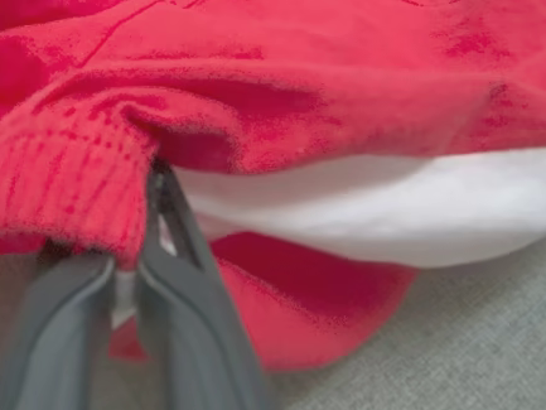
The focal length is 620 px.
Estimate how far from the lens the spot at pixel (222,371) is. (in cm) I'd say 6.8 centimetres.
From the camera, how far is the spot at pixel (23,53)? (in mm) That's 167 millimetres.
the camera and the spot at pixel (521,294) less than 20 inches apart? yes
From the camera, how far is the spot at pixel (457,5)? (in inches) Approximately 11.7 inches.
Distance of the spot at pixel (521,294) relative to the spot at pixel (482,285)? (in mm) About 13 millimetres, straight-line.
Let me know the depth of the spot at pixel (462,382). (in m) 0.197 metres, roughly.
